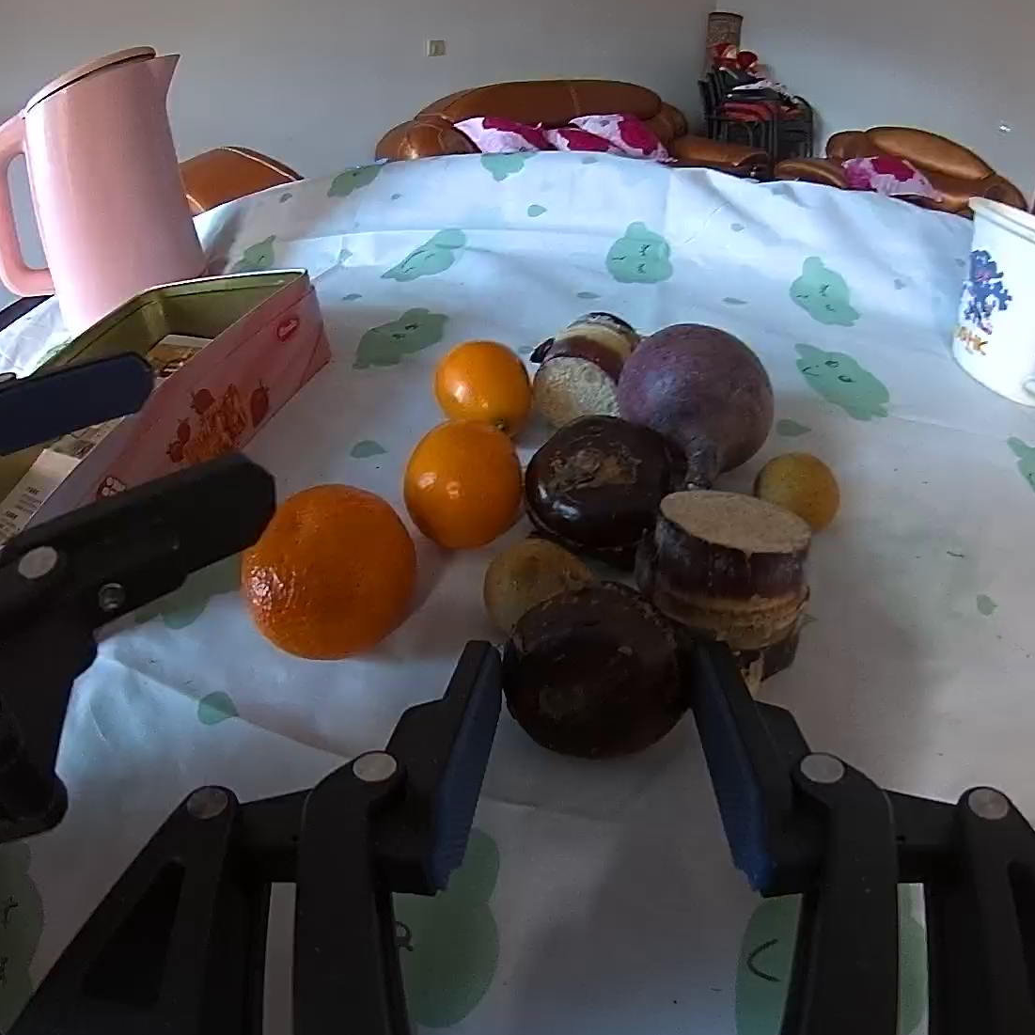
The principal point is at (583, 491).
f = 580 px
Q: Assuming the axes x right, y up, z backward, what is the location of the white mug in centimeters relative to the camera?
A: (22.2, 10.0, -22.0)
